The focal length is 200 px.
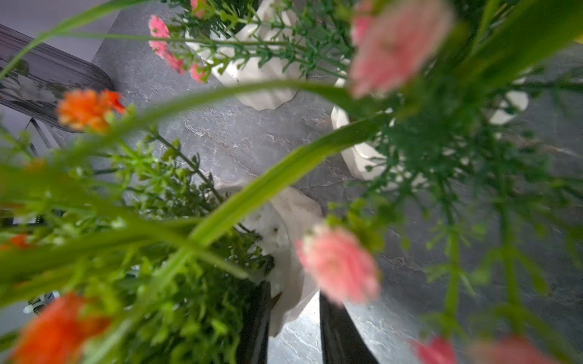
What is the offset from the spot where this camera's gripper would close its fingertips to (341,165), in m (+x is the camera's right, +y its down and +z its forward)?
(0.043, -0.060, 0.087)

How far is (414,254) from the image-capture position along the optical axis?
153 mm

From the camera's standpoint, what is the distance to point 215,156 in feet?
0.753

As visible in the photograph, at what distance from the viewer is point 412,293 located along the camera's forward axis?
149 mm

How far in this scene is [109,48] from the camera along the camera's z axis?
34.7 centimetres

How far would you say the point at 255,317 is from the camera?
0.072 metres

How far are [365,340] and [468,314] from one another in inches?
2.82

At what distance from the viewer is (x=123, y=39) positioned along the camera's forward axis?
33.6 cm

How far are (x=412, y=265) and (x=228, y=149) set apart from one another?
0.197 meters

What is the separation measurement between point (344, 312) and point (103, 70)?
17.03 inches

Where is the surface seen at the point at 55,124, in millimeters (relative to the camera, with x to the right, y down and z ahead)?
(-343, -70, 293)

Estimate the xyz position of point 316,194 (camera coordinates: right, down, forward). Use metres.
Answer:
(0.022, 0.015, 0.185)

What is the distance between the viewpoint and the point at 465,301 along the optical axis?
138mm

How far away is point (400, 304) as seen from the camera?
5.90 inches

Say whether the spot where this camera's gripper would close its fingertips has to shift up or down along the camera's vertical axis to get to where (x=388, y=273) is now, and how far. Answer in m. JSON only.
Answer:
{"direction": "down", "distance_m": 0.018}

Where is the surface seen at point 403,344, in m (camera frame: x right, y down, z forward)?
(0.078, 0.112, 0.145)

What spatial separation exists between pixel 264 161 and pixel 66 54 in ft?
1.034

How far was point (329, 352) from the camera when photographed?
0.214 ft

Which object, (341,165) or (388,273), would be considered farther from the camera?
(341,165)

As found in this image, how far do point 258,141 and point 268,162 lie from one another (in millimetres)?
25

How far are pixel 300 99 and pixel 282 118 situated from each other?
0.083 ft
